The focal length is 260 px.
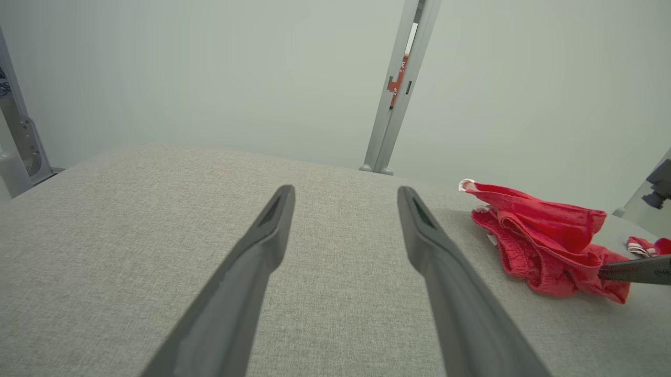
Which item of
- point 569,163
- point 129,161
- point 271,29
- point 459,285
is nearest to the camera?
point 459,285

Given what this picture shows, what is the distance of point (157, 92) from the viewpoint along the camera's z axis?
0.675 meters

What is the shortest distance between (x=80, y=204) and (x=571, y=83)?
1062 millimetres

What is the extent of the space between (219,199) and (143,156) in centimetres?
17.5

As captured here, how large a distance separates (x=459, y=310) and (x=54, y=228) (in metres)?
0.349

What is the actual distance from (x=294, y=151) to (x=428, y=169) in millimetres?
420

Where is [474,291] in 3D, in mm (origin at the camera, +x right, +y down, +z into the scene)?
(36, 29, 65)

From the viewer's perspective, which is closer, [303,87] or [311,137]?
[303,87]

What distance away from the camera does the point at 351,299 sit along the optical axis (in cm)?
22.1

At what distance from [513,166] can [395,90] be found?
0.468 metres

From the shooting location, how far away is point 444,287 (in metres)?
0.069

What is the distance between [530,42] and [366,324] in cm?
78.8

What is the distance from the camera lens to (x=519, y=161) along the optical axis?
2.603 feet

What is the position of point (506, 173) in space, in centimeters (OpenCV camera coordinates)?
(55.2, -2.0, 81.6)

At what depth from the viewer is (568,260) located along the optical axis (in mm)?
238

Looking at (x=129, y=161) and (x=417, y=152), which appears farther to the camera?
(x=417, y=152)

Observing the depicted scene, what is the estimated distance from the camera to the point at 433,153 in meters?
0.776

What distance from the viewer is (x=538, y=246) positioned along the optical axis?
0.257m

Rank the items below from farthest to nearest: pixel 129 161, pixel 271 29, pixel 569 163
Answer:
pixel 569 163, pixel 271 29, pixel 129 161

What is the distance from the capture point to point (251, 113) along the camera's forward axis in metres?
0.707

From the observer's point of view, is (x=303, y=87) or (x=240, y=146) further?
(x=240, y=146)

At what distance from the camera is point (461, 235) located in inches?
12.81

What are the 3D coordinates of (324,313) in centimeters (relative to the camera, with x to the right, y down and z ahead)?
(-0.9, 11.0, 20.7)
